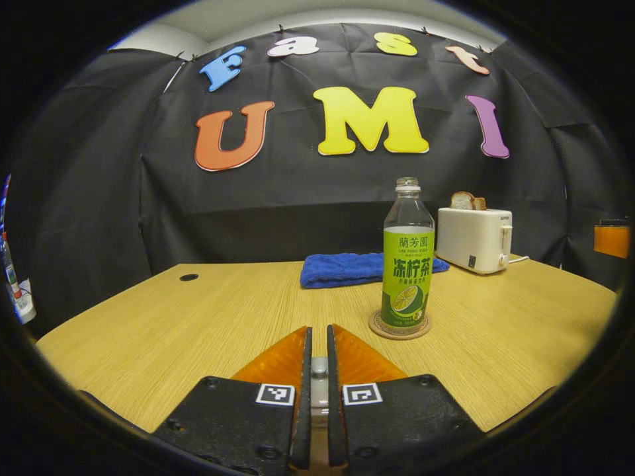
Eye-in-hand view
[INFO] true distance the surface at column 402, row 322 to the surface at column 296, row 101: 29.0 inches.
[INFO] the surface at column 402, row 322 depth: 8.5 inches.
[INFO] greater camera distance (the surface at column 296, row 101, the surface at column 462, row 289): The surface at column 296, row 101.
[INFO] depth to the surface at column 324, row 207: 22.5 inches.
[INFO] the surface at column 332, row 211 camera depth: 22.4 inches.
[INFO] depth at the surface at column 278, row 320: 10.9 inches.
